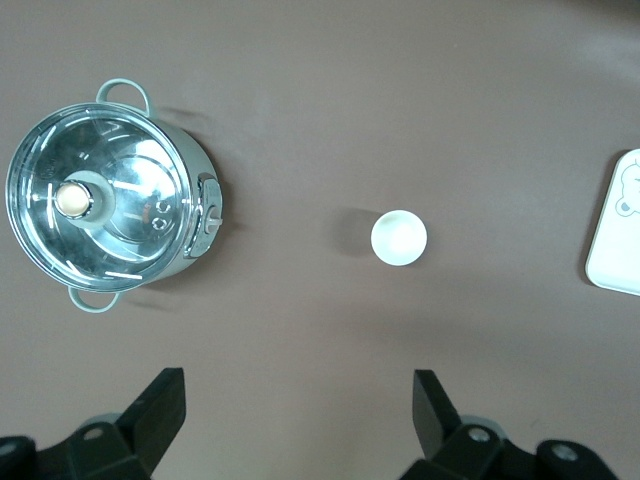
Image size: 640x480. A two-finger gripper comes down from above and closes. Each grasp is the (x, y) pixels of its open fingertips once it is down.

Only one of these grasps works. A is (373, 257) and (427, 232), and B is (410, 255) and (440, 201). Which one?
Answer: A

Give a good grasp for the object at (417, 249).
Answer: [[381, 262], [409, 208]]

